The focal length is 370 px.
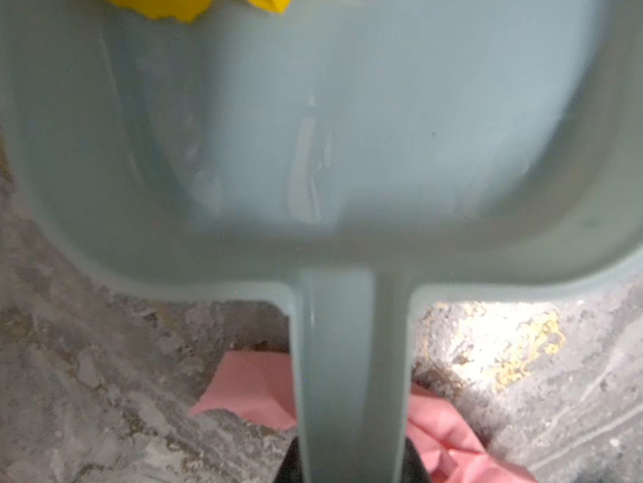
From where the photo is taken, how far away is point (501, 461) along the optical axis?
0.101 m

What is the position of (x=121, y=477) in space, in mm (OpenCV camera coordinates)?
(-69, 78, 137)

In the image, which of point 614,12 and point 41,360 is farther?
point 41,360

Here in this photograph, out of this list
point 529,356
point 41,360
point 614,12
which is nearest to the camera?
point 614,12

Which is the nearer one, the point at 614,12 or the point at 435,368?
the point at 614,12

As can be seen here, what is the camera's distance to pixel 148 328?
0.382ft

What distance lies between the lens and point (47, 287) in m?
0.118

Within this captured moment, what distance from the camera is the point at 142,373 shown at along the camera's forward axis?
122 millimetres

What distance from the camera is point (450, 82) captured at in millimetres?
81

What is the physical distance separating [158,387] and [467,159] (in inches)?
4.38

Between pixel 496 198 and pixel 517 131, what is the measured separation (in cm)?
1.4

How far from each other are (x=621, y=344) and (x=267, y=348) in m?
0.099

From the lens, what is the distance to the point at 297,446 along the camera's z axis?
0.266ft

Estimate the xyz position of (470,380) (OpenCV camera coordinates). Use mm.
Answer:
(44, 38, 104)

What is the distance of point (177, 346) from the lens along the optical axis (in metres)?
0.117

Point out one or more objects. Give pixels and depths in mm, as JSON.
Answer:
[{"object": "pink scrap", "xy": [462, 455], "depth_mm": 99}]

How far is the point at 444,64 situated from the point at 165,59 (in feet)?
0.207

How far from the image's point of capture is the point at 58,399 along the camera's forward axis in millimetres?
131
